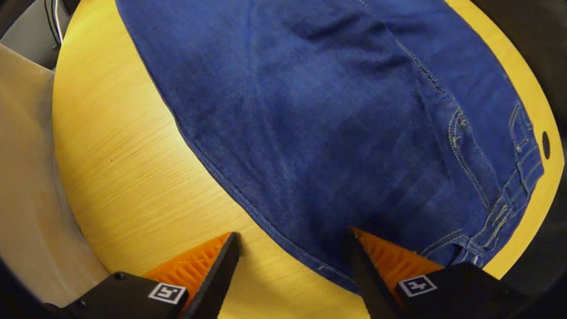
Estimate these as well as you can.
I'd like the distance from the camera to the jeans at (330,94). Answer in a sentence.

The camera is separated from the jeans at (330,94) by 14.2 cm.

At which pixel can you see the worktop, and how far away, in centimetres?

(124,163), 14.4 cm

